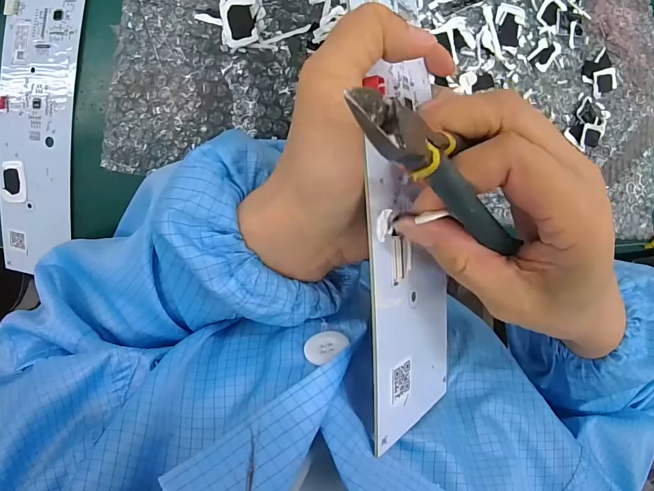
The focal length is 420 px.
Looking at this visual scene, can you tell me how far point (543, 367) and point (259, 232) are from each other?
0.208 metres

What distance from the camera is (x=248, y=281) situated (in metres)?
0.171

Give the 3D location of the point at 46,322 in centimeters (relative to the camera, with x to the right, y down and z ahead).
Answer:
(-16.7, 5.1, 21.0)

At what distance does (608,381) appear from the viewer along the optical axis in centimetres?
19.4

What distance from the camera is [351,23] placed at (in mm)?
134

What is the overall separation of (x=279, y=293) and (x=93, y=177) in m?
0.199

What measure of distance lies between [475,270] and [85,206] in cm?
28.2

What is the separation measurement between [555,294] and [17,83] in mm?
367

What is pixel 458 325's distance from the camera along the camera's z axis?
0.241 m

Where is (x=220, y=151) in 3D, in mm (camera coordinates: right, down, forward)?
(-47, -41, 177)

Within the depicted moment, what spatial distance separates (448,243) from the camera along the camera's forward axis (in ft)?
0.498

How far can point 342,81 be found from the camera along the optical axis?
13.8cm

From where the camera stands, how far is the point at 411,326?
0.595ft

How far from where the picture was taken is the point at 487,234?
0.150 m

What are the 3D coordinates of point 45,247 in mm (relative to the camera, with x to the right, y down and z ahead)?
(-230, 7, 291)

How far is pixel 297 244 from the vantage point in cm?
16.9
